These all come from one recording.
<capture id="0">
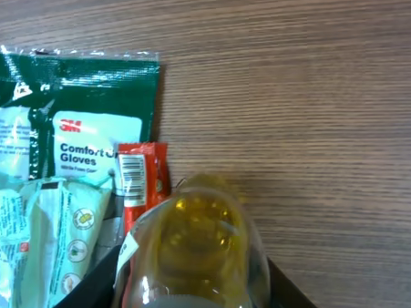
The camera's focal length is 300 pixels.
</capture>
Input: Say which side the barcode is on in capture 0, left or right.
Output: left
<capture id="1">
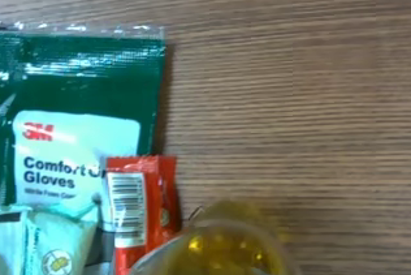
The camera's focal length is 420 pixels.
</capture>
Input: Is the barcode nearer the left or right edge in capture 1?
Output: left
